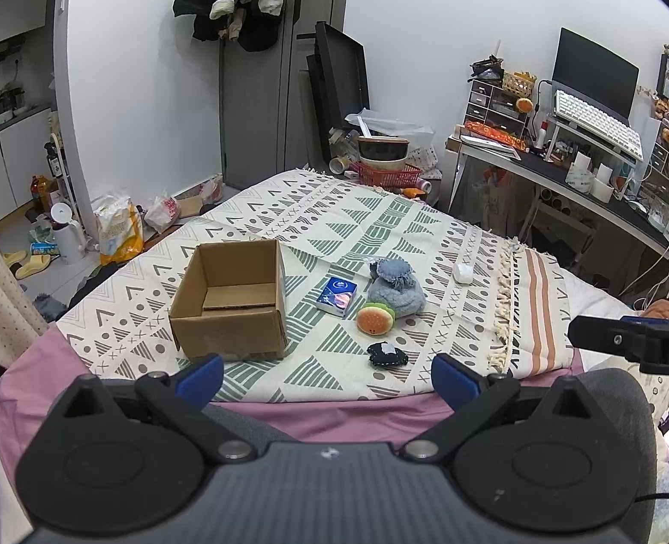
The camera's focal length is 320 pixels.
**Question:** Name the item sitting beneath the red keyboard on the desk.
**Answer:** The keyboard is white, not red; it rests on a raised stand.

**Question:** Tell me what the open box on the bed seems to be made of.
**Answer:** It seems to be made of brown cardboard.

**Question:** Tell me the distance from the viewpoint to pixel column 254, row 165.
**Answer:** ~1834mm

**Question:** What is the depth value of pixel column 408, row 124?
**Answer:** ~1064mm

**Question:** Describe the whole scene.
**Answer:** A cluttered room has a bed covered by a white throw with green and dark geometric patterns, holding an open box, a small blue pack and a few soft-looking items. A desk with a monitor and a keyboard stands at the right, and bags and other things sit on the floor at the left. Dark gripper parts fill the bottom of the view.

